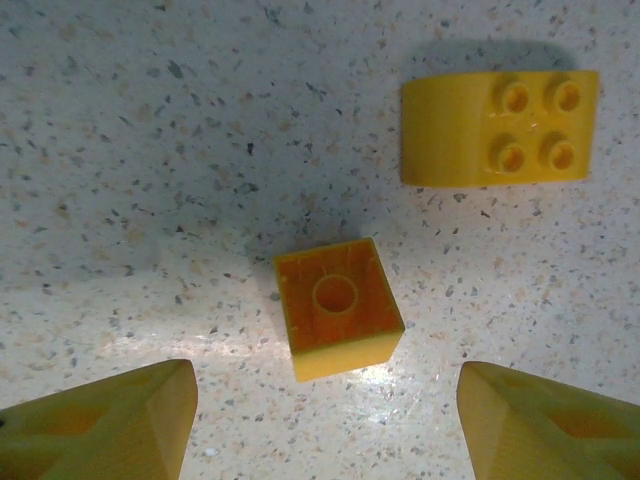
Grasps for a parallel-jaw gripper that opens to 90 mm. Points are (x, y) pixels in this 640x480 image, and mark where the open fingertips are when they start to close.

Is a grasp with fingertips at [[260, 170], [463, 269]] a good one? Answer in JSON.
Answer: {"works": false, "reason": "slips"}

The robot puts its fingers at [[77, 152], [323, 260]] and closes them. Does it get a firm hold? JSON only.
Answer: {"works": false, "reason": "finger_hits_object"}

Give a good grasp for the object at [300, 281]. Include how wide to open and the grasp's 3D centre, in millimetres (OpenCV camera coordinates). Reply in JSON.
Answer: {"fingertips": [[246, 325], [411, 287]], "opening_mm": 55, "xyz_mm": [4, 21, 125]}

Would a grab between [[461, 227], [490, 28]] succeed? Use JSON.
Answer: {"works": true}

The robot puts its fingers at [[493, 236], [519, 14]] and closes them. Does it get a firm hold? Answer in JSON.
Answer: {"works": true}

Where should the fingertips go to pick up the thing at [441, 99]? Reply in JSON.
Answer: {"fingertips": [[489, 214], [501, 42]]}

